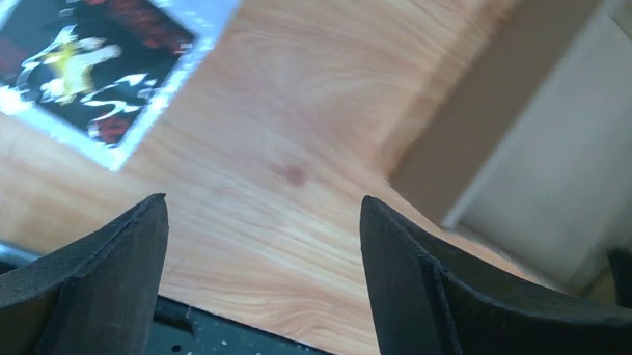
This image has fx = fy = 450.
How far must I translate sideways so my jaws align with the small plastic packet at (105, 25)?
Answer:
left 8.2 cm
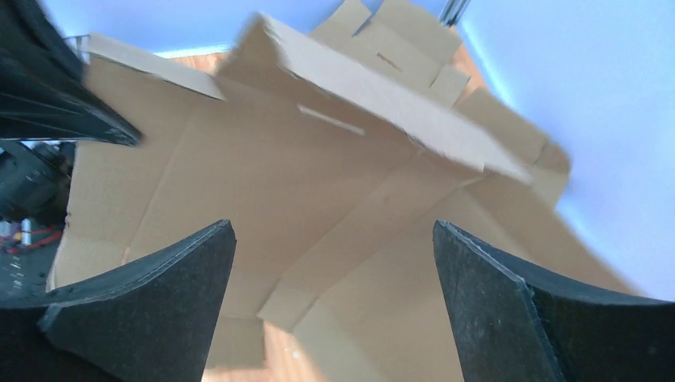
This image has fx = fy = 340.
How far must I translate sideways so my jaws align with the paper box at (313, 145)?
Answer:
left 1.0 cm
